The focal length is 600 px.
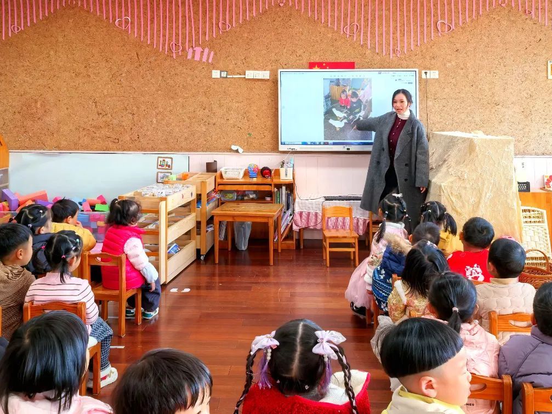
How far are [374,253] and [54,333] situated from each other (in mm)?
2602

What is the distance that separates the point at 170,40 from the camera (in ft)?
22.2

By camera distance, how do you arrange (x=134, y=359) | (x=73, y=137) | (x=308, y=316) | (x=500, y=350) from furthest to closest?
1. (x=73, y=137)
2. (x=308, y=316)
3. (x=134, y=359)
4. (x=500, y=350)

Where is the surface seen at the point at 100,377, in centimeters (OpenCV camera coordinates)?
(-90, 88, 309)

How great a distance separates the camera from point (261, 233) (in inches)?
278

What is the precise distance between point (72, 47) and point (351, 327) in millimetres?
4743

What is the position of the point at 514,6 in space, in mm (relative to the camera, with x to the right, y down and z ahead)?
(2594, -2172, 6493)

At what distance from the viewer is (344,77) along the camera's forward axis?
6.60m

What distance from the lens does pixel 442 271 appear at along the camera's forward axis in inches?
106

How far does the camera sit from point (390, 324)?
2.83 m

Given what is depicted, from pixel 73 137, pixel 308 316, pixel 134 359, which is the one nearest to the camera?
pixel 134 359

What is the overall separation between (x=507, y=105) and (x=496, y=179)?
2251 millimetres

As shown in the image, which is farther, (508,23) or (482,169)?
(508,23)

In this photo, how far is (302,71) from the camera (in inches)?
260

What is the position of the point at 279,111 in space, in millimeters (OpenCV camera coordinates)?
(43, -1068, 6668)

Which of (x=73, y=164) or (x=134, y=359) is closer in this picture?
(x=134, y=359)

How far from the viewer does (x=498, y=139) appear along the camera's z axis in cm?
471

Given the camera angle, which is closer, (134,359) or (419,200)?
(134,359)

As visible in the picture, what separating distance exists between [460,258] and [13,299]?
2338 mm

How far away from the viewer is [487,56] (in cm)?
655

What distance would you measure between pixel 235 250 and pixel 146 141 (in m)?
1.64

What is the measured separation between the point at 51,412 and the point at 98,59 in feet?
19.3

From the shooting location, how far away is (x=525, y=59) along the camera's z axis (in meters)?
6.53
